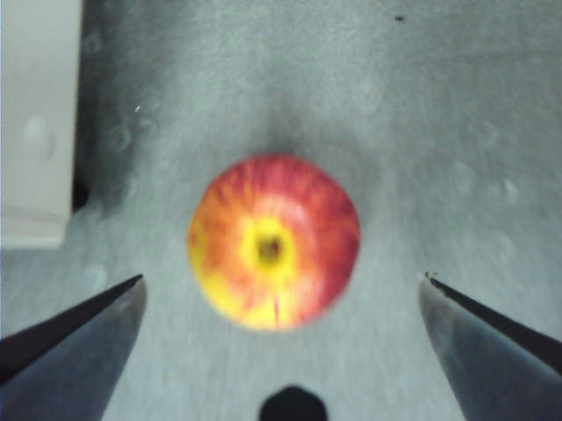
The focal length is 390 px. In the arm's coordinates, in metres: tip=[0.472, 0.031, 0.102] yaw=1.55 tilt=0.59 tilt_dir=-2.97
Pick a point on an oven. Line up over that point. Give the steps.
Oven: pixel (35, 123)
Spot straight below the gripper: (295, 286)
Error right in the picture ≈ -0.114 m
Error up in the picture ≈ 0.070 m
Picture right, in the arm's axes = (cos(yaw), sin(yaw)) = (cos(1.55), sin(1.55)) = (0.021, 1.000)
Picture up, in the arm's axes = (-sin(yaw), cos(yaw)) = (-1.000, 0.021)
Move = error right · picture right + error up · picture up = -0.114 · (0.021, 1.000) + 0.070 · (-1.000, 0.021) = (-0.072, -0.113) m
Goal = tip + move = (0.472, 0.031) + (-0.072, -0.113) = (0.400, -0.082) m
Length of the move = √((-0.072)² + (-0.113)²) = 0.134 m
Already lined up (within 0.02 m)? 0.134 ≥ 0.02, so no
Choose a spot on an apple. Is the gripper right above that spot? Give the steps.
Apple: pixel (274, 241)
Spot straight below the gripper: (295, 286)
Error right in the picture ≈ -0.007 m
Error up in the picture ≈ 0.018 m
Picture right, in the arm's axes = (cos(yaw), sin(yaw)) = (cos(1.55), sin(1.55)) = (0.021, 1.000)
Picture up, in the arm's axes = (-sin(yaw), cos(yaw)) = (-1.000, 0.021)
Move = error right · picture right + error up · picture up = -0.007 · (0.021, 1.000) + 0.018 · (-1.000, 0.021) = (-0.018, -0.007) m
Goal = tip + move = (0.472, 0.031) + (-0.018, -0.007) = (0.454, 0.024) m
Length of the move = √((-0.018)² + (-0.007)²) = 0.019 m
Lined up (within 0.02 m)? 0.019 < 0.02, so yes
